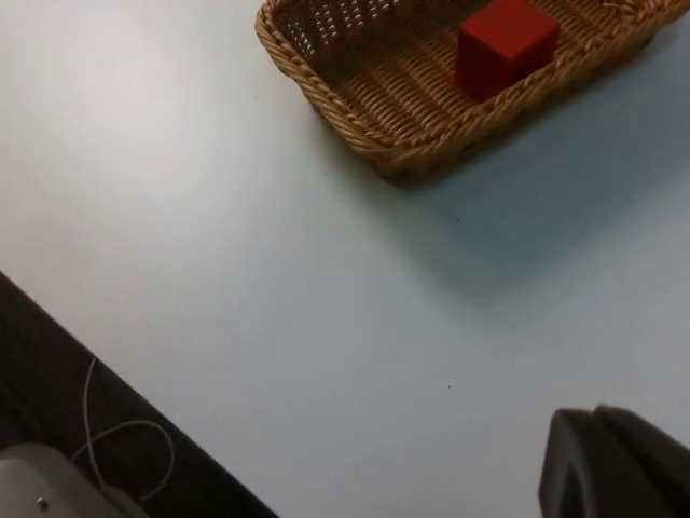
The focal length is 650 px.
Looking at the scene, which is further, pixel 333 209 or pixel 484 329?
pixel 333 209

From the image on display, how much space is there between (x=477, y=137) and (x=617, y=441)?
35.6 cm

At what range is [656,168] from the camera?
1.489 ft

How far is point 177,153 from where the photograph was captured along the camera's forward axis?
0.51m

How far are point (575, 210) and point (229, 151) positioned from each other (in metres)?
0.26

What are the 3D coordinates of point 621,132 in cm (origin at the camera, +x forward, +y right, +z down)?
(47.4, 19.8, -10.4)

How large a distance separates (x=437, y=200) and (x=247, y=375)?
178 millimetres

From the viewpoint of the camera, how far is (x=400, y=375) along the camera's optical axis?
0.40 meters

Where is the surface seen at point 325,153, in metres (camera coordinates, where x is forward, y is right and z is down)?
(0.496, -0.014, -0.094)

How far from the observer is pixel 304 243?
456mm

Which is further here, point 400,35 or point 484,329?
point 400,35

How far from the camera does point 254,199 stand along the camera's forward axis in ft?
1.58

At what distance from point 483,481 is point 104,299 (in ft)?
0.90

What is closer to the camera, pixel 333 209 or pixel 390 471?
pixel 390 471

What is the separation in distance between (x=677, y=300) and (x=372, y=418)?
19.7cm

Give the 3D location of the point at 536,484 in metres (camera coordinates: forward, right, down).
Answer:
(0.356, 0.103, 0.111)

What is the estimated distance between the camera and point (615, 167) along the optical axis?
0.46 meters

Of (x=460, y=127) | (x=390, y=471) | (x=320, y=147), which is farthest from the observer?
(x=320, y=147)

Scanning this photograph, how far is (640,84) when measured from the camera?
0.49m

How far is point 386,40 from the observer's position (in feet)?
1.78

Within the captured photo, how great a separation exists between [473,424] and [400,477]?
2.03 inches

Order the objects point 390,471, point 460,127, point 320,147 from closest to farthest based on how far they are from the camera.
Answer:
point 390,471 → point 460,127 → point 320,147

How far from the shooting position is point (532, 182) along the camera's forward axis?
0.46 meters
